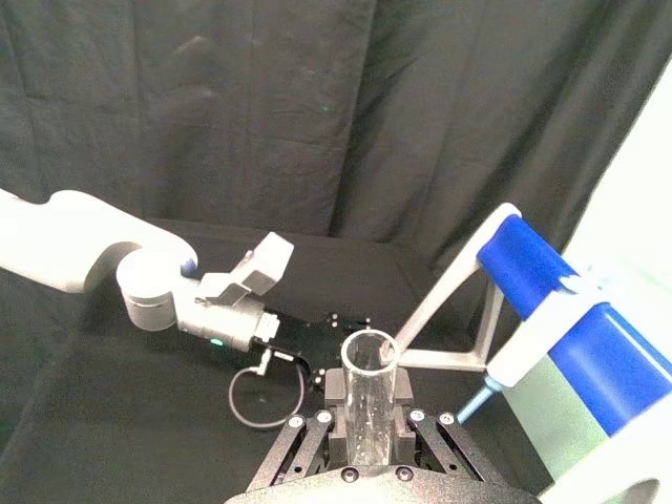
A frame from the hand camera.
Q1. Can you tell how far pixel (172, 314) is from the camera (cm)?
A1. Approximately 44.2 cm.

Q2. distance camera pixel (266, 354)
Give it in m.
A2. Close to 0.442 m.

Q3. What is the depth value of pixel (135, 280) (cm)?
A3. About 40.7 cm from the camera.

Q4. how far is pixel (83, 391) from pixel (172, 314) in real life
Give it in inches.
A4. 5.8 in

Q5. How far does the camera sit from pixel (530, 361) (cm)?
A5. Approximately 38.0 cm.

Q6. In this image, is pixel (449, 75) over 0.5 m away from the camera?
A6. Yes

